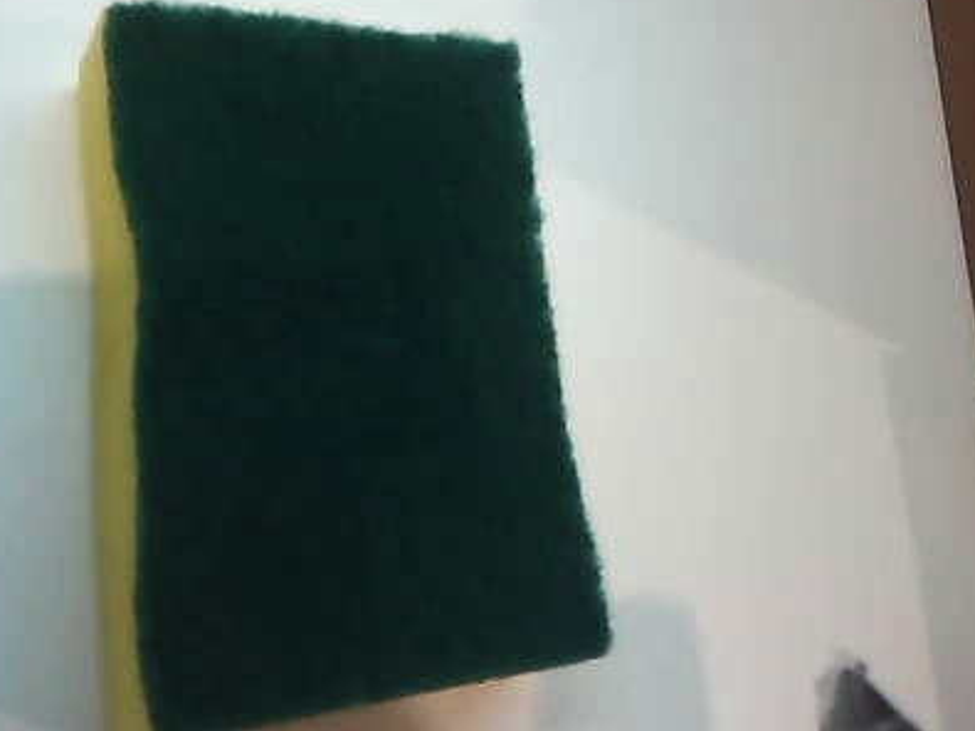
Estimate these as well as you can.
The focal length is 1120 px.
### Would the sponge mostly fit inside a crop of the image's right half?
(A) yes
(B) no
B

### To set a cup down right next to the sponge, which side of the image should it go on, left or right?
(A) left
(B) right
A

